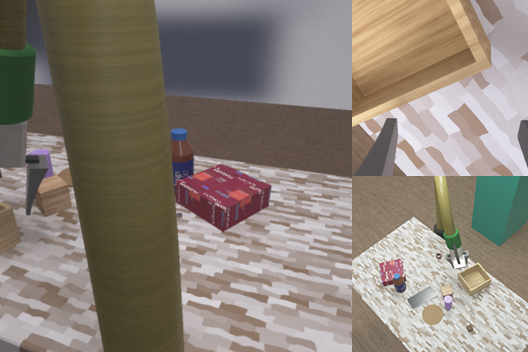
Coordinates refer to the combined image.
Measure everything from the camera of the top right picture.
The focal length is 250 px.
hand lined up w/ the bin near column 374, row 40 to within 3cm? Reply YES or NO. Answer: NO
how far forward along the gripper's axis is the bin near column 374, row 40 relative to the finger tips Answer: Approx. 0.091m.
